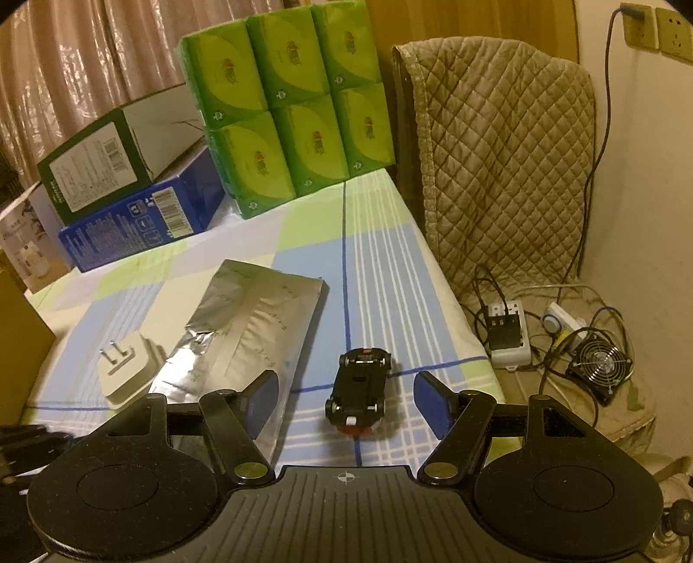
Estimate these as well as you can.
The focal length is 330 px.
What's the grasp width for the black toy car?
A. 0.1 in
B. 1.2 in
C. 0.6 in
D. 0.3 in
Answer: B
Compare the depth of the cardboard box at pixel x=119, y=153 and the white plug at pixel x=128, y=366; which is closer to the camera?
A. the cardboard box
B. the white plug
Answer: B
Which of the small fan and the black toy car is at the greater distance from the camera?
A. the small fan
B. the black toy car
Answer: A
